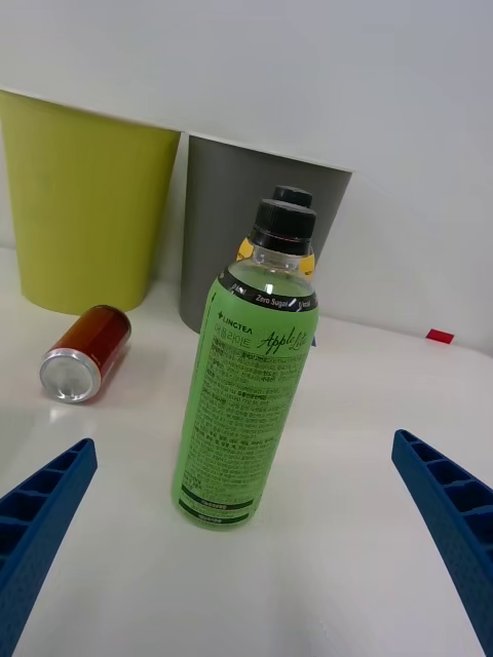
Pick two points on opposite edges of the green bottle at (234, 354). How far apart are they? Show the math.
Actual size ≈ 6.0 cm
Opposite edges: (197, 345), (302, 371)
Size in pixels = √((302 − 197)² + (371 − 345)²) = 108 px
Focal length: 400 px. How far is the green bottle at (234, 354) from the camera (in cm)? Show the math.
Distance from the camera = focal length × actual size / size in pixels = 400 × 6.0 / 108 = 22.2 cm
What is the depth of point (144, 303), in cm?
56.4
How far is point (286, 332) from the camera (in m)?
0.199
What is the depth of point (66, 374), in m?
0.332
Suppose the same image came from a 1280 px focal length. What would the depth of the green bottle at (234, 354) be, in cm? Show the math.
Distance from the camera = focal length × actual size / size in pixels = 1280 × 6.0 / 108 = 71.1 cm
